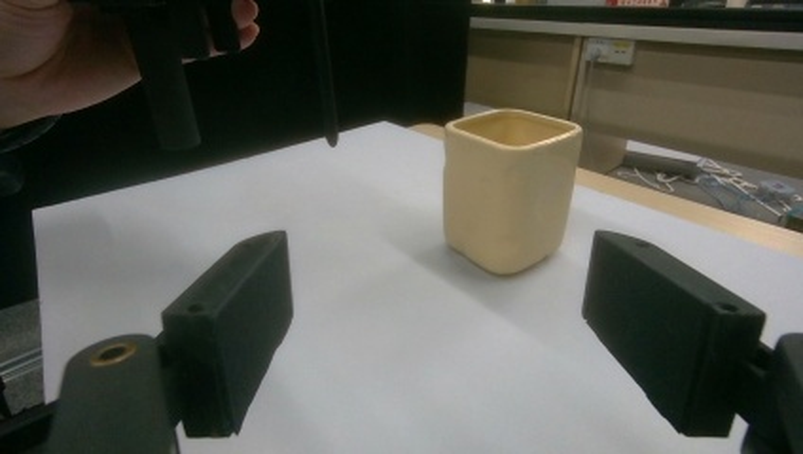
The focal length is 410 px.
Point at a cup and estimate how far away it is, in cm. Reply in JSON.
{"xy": [512, 190], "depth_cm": 28.6}
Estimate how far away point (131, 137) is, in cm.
83.4
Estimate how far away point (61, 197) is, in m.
0.821
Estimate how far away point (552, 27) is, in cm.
152.8
